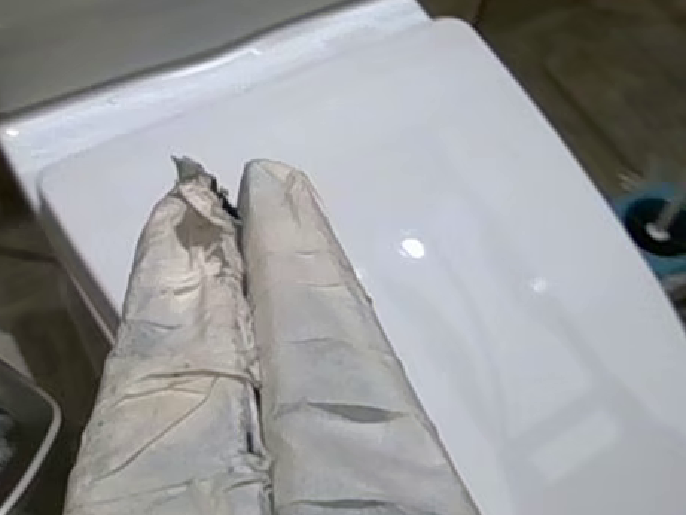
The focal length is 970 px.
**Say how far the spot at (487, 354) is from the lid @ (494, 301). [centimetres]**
around 4.4 cm

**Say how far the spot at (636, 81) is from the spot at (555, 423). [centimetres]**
around 89.8 cm

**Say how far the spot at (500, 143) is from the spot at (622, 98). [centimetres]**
around 70.4 cm

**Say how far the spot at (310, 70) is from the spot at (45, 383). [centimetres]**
around 55.0 cm

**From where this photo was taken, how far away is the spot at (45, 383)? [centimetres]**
around 113.4 cm

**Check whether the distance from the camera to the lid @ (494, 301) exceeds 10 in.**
yes

